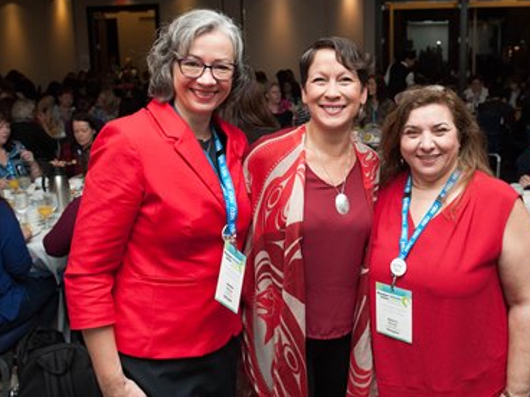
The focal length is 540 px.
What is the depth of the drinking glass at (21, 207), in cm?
349.8
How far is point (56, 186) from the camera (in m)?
3.557
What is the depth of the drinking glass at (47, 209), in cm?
342.8
